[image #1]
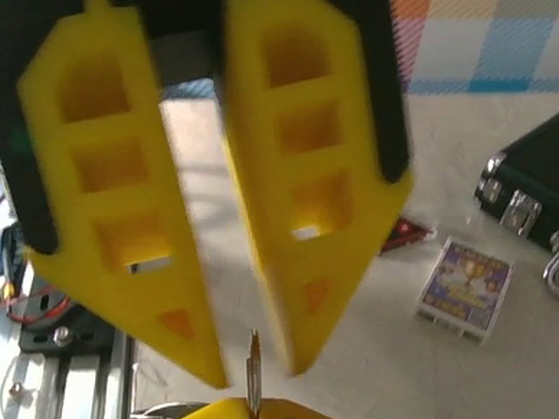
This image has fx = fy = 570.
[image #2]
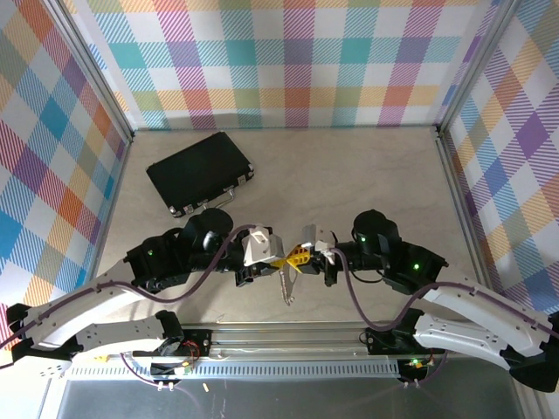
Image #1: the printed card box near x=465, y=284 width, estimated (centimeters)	6.0
